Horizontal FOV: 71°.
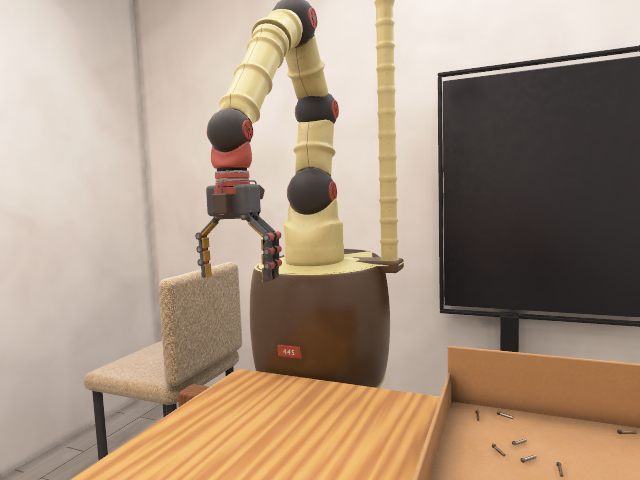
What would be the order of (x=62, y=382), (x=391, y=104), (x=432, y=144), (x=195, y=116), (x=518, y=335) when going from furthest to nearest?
(x=195, y=116), (x=62, y=382), (x=432, y=144), (x=518, y=335), (x=391, y=104)

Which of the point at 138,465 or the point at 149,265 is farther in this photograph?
the point at 149,265

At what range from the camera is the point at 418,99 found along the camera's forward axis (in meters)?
2.00

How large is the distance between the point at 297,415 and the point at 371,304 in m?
0.34

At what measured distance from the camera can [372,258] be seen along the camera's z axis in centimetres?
121.3

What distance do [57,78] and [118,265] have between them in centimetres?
97.9

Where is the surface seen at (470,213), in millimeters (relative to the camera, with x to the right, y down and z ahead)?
(634, -112, 1887)

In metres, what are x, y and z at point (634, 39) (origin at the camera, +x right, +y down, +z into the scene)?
(1.177, -0.750, 1.677)

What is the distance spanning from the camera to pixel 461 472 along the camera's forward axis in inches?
26.24

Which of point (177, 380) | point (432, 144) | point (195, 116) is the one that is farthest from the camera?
point (195, 116)

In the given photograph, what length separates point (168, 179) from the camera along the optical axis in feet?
8.50

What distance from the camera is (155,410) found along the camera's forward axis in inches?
96.81

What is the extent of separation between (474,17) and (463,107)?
1.278 feet

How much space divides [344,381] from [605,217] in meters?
1.27

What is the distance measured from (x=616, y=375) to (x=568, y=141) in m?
1.21

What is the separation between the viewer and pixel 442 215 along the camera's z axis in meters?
1.94

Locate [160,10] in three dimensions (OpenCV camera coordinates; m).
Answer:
(-0.885, -1.273, 2.488)

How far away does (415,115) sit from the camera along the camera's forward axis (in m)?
2.02

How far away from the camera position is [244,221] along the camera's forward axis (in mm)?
2422

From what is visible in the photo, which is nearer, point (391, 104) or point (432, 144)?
point (391, 104)

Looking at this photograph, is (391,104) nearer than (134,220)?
Yes

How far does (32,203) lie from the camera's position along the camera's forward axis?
202.1 centimetres

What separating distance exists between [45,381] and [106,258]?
0.65 metres
